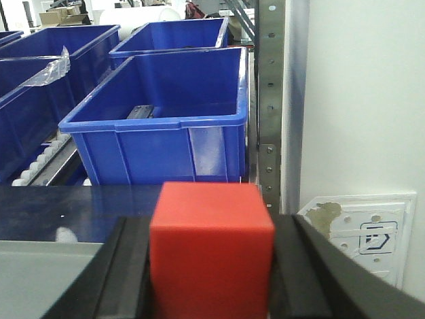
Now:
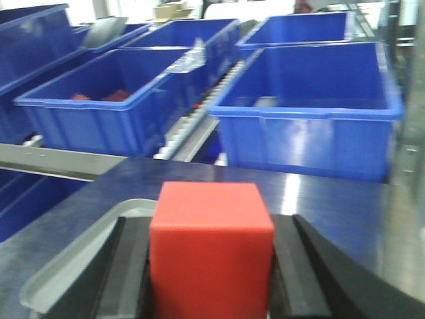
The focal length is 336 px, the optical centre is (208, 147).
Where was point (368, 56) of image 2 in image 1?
[234, 61]
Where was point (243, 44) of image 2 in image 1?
[115, 52]
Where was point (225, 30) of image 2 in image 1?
[101, 37]
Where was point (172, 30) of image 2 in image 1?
[45, 37]
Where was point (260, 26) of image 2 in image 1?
[136, 32]
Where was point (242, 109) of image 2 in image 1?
[97, 123]
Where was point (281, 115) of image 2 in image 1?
[134, 127]
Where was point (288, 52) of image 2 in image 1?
[160, 59]
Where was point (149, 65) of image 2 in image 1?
[10, 78]
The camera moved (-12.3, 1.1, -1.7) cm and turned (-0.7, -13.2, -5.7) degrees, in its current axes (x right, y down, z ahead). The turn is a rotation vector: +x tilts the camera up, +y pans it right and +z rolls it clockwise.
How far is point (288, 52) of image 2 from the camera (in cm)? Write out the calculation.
Same point in image 1: (160, 59)
Lens distortion: small
With the camera's turn undone = (160, 59) rotated by (0.7, 13.2, 5.7) degrees = (247, 54)
Disparity in x = 247 - 288 = -41 px
Pixels from centre = 247 - 208 = 39 px
Depth = (focal length * move right - pixels from centre * move ahead) / disparity = (336 * (-12.3) - 39 * (-1.7)) / (-41) = (-4132.8 - (-66.3)) / (-41) = -4066.5 / (-41) = 99.2 cm
